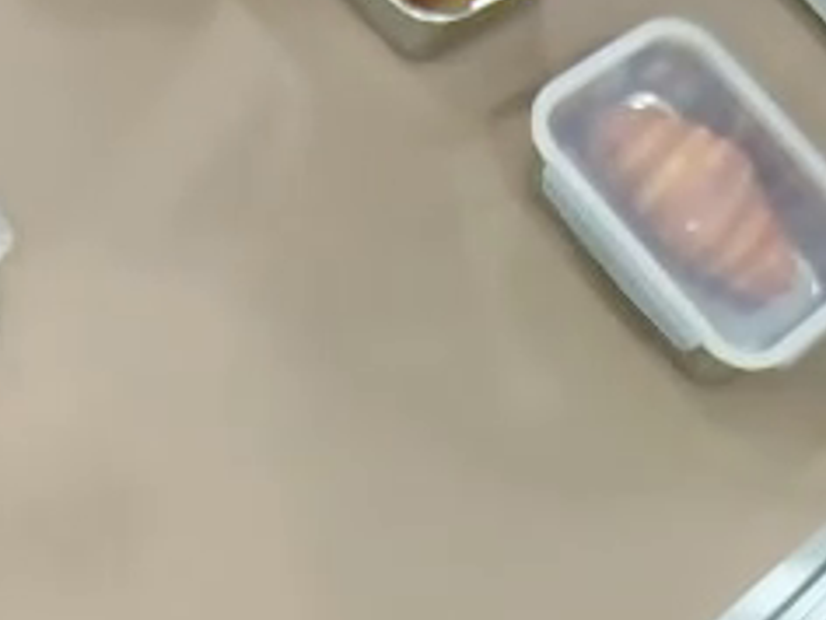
What's the range from the camera to the container at pixel (670,68)? (Unit: inches) Roughly is fine. Digits only.
Answer:
28
Check whether the width of the container at pixel (670,68) is under 5 in. True or false?
Answer:
false
